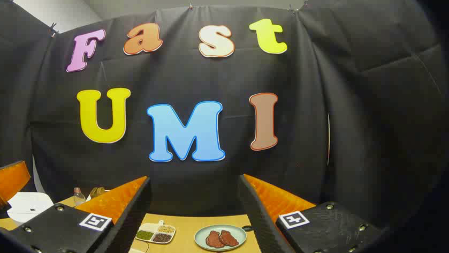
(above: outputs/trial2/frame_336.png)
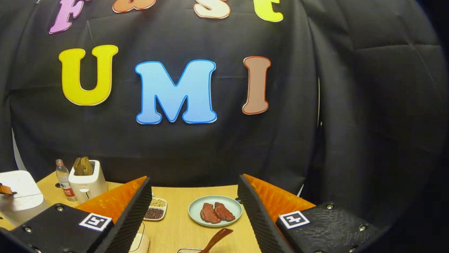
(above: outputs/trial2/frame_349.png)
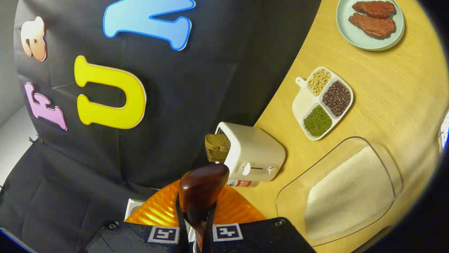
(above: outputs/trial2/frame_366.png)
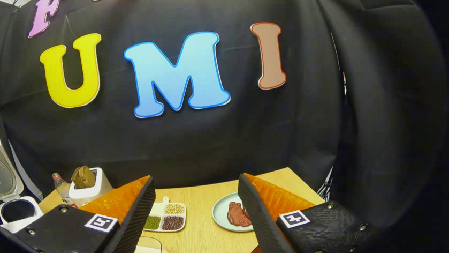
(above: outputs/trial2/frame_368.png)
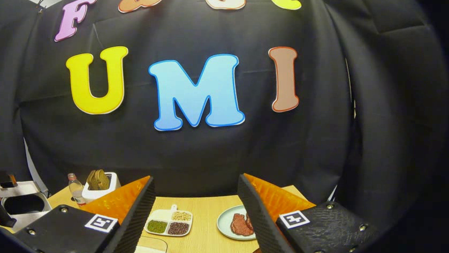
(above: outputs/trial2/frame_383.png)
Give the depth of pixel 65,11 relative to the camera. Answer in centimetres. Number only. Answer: 38.1
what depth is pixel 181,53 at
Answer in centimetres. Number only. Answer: 59.6
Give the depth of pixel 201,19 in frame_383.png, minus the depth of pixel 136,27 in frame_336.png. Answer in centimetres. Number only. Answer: -16.7
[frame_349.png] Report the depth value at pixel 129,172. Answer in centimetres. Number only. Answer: 71.1
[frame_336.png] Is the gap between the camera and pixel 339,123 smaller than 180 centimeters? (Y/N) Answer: Y
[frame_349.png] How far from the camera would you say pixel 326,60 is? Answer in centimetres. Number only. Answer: 73.8
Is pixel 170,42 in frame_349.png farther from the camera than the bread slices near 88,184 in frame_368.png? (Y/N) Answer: Y
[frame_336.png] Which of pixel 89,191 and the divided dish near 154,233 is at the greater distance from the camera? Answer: pixel 89,191
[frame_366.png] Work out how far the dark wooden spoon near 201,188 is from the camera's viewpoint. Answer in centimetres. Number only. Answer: 8.9
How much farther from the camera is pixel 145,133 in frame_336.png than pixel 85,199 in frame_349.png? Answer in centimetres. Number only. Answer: 31.2
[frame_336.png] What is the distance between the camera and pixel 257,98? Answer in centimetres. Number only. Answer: 83.0
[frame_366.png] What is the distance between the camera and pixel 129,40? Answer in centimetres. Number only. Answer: 40.0
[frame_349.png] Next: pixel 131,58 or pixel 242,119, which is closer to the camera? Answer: pixel 131,58
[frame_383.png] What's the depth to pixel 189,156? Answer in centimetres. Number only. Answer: 68.1
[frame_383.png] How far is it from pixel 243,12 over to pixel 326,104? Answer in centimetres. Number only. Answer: 60.9
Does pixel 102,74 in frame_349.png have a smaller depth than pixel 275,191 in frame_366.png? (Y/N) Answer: N
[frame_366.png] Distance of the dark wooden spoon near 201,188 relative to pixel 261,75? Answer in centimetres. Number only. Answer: 51.1
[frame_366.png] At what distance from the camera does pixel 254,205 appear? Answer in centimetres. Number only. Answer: 54.8
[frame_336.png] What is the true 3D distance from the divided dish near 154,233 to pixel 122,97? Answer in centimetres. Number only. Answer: 75.2
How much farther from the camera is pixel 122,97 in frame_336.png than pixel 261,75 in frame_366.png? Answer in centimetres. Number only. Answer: 19.8
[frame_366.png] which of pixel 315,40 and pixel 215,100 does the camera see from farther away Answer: pixel 215,100
